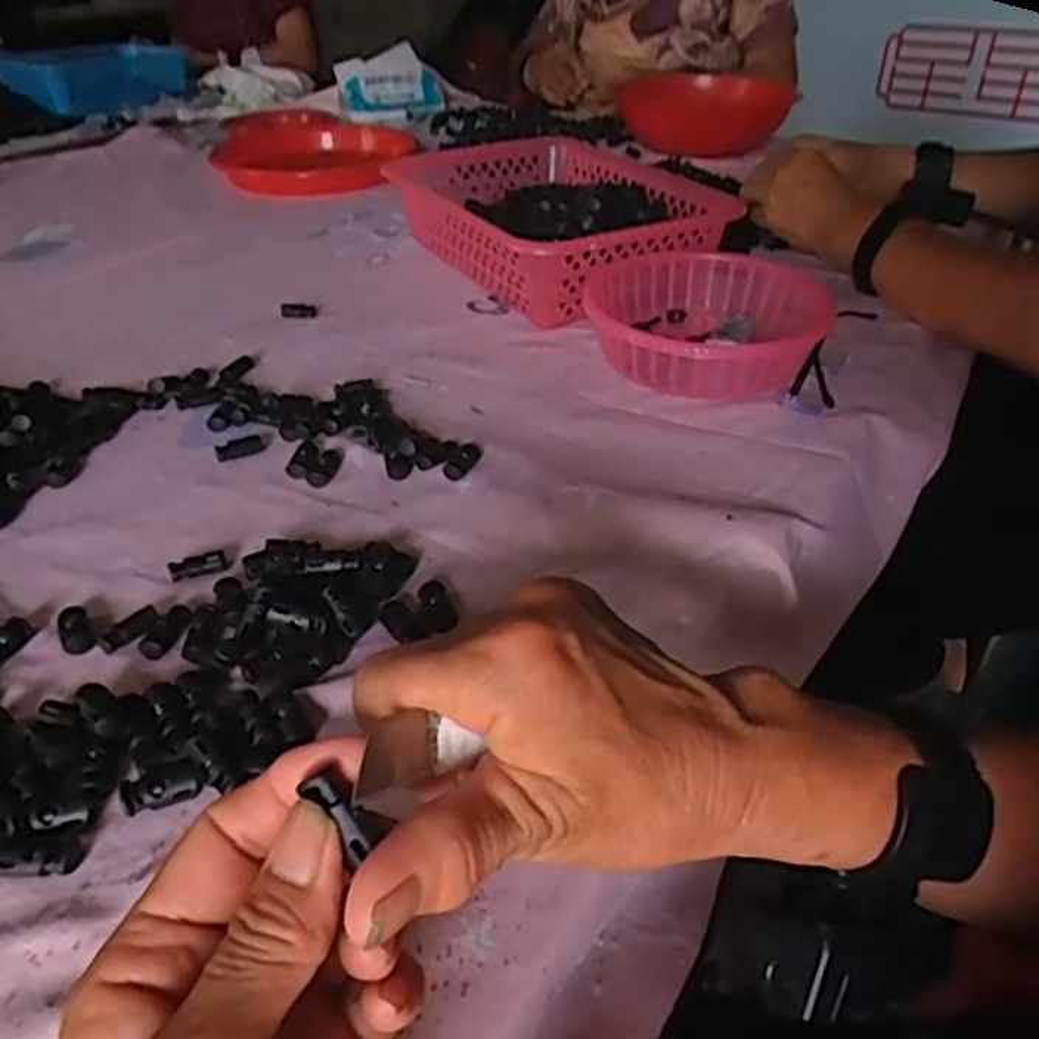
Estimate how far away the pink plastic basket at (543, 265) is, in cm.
76.2
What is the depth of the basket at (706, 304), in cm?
62.4
